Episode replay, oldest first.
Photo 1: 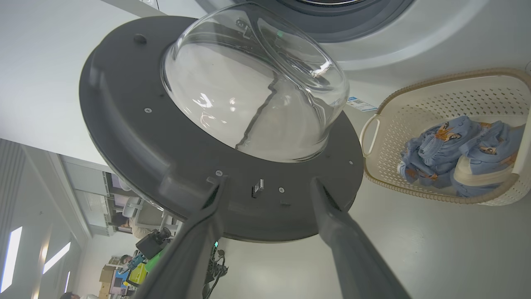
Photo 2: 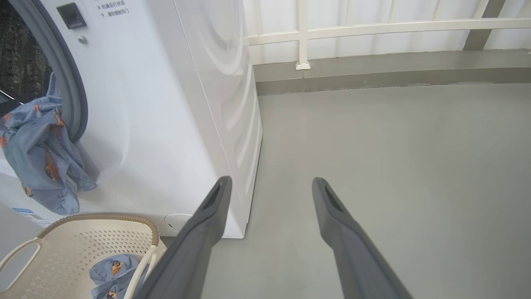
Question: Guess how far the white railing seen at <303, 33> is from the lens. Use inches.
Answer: Approximately 33.5 inches.

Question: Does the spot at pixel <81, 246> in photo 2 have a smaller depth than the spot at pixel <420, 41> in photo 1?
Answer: No.

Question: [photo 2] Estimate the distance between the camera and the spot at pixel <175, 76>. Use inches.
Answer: Approximately 8.3 inches.

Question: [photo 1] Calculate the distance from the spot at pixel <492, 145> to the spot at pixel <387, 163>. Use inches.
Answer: Approximately 7.5 inches.

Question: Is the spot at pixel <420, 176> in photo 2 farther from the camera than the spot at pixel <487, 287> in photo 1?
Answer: Yes.

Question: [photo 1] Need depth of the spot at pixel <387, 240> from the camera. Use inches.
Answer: Approximately 20.4 inches.

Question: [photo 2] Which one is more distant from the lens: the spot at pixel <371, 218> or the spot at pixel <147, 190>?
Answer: The spot at pixel <371, 218>.

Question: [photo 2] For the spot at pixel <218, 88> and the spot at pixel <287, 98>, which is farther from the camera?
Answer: The spot at pixel <287, 98>.

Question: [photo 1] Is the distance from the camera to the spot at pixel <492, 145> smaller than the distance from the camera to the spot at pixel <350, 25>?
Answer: Yes.

